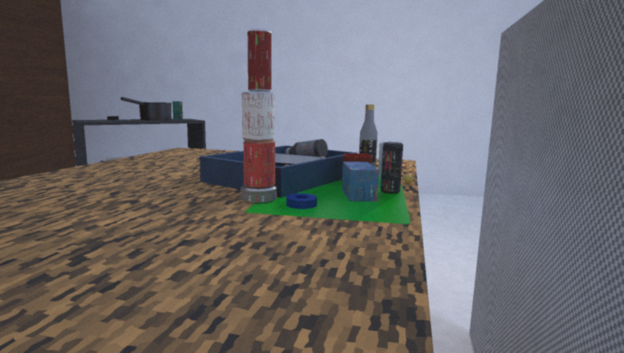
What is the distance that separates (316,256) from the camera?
1.990 feet

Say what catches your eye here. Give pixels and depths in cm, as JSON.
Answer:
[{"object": "can", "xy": [259, 59], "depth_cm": 85.5}]

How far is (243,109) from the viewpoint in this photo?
2.885 ft

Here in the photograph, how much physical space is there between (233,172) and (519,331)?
0.878 meters

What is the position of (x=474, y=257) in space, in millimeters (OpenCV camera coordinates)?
(1094, 543, 2630)

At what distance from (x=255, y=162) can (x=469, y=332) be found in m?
1.394

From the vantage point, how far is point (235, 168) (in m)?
1.043

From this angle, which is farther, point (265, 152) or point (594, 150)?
point (265, 152)

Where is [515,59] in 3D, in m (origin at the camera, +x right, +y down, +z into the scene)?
(0.664, -0.381, 1.273)

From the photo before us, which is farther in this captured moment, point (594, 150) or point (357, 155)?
point (357, 155)

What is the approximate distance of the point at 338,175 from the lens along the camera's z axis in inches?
46.90

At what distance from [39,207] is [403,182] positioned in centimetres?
94.0

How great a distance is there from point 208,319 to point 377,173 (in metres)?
0.599

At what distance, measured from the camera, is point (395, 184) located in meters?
1.025

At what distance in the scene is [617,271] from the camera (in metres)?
0.595

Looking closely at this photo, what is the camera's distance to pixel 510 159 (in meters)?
1.254

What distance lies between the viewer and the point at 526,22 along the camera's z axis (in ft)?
3.855

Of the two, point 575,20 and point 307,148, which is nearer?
point 575,20
